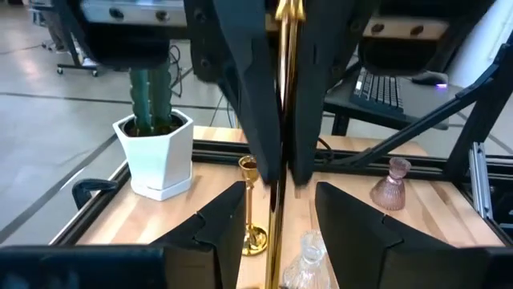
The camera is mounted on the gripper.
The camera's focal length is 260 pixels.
### By how much should the gripper move forward to bring its tips level with the gold candlestick seen at (255, 237)? Give it in inches. Just the number.
10.2

### Please report the left/right offset of the gold candlestick seen at (255, 237) from the gripper. Give it in inches. Just the number. Positive means right.
-0.7

